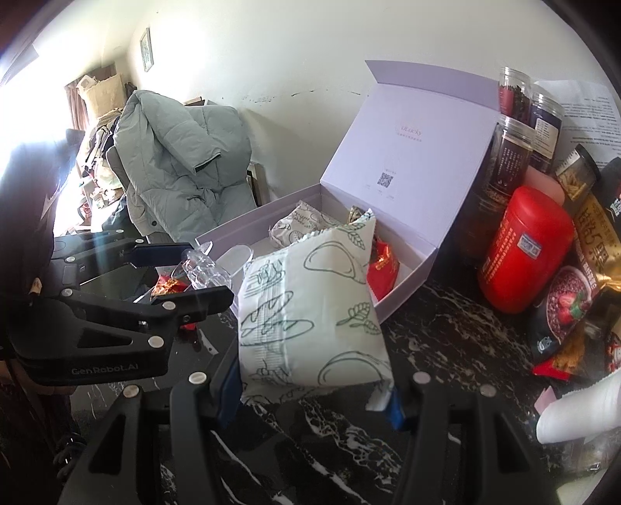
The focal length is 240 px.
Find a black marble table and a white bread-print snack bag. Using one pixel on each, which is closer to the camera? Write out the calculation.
Black marble table: at (446, 341), depth ≈ 23.5 cm
White bread-print snack bag: at (310, 310), depth ≈ 8.6 cm
Compare the depths: 8.6 < 23.5
Closer: white bread-print snack bag
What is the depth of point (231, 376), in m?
0.08
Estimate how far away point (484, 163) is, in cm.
23.2
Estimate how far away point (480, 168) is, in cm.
23.9
